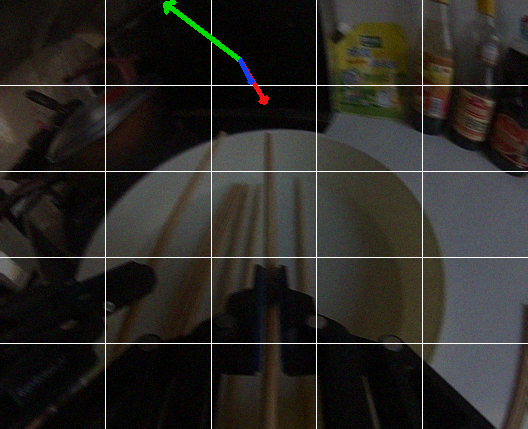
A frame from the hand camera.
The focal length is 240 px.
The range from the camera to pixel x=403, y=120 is 0.348 metres.
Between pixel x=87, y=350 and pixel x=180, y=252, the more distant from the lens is pixel x=180, y=252.
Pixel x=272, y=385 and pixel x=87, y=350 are 0.079 metres apart.
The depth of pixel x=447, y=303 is 0.096 metres.
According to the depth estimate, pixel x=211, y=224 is 0.249 metres from the camera.
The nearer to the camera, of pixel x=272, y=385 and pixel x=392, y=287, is pixel x=272, y=385.
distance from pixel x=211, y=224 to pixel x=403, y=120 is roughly 0.359 metres
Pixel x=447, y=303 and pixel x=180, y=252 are 0.230 metres apart.
